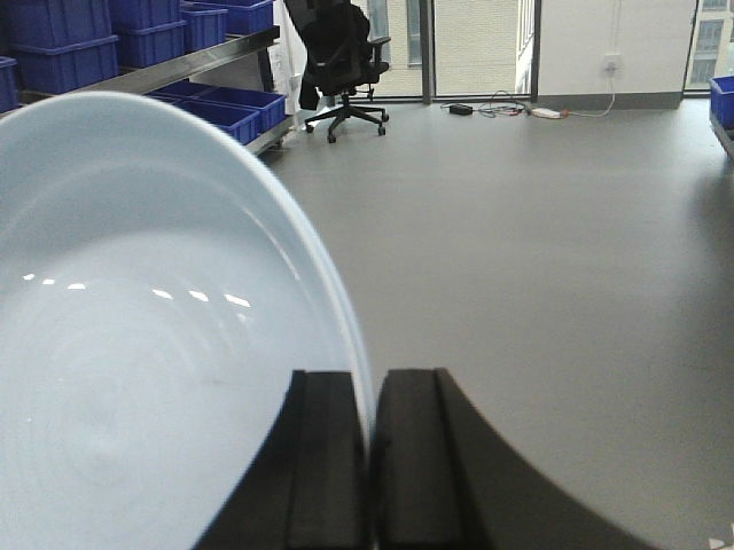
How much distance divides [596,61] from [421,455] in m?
4.263

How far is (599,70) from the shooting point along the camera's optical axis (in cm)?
385.5

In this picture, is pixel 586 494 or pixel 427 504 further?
pixel 586 494

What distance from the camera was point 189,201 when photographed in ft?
0.634

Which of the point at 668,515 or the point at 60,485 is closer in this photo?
the point at 60,485

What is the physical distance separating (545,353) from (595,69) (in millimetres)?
2865

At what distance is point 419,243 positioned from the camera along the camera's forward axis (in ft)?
7.819

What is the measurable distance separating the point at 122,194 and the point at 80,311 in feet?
0.155

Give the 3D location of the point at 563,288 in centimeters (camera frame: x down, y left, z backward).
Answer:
(11.7, -67.7, -196.5)

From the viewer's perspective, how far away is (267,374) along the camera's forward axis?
173 mm

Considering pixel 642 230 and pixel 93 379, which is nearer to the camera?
pixel 93 379

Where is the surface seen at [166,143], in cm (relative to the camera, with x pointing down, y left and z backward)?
(-3.3, 5.9, -16.9)

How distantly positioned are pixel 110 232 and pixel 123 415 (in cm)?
6.8

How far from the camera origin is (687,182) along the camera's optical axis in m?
2.656

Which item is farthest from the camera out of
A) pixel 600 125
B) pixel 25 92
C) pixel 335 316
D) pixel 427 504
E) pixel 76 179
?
pixel 600 125

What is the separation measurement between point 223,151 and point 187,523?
0.131 meters

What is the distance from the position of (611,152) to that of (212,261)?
3.283 m

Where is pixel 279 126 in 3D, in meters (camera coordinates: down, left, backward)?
(-0.799, 0.550, -3.549)

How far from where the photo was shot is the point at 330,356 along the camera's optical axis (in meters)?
0.149

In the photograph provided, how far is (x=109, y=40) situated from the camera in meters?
2.113

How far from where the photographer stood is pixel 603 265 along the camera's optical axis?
2077 millimetres

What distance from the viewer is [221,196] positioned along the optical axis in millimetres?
179

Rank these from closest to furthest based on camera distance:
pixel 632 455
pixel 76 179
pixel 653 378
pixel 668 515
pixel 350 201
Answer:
pixel 76 179 → pixel 668 515 → pixel 632 455 → pixel 653 378 → pixel 350 201
